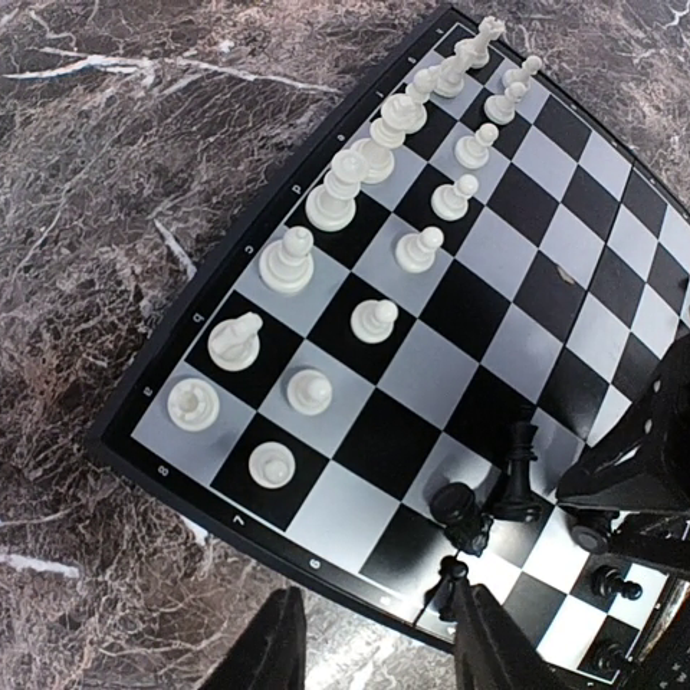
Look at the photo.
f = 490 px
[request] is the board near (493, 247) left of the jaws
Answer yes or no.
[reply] no
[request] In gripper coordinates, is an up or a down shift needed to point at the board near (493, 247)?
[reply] up
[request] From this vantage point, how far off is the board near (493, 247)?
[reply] 20.6 cm
